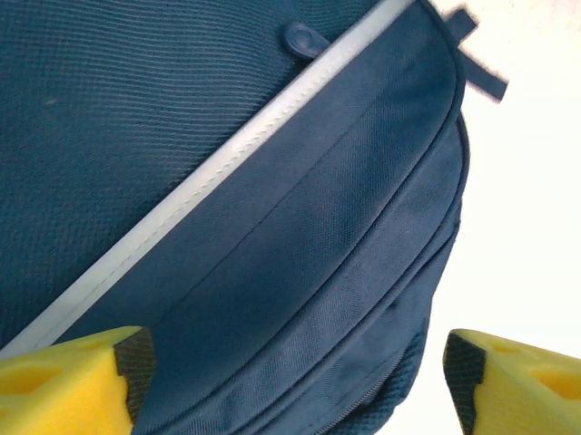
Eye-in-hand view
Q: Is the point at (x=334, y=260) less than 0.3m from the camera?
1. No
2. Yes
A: 2
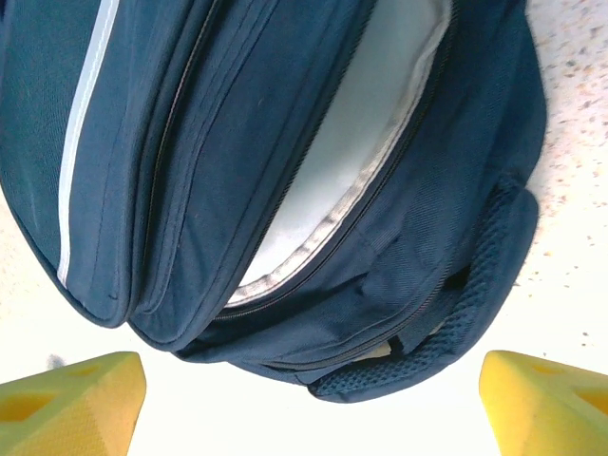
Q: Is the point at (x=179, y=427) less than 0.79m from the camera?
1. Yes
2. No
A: 1
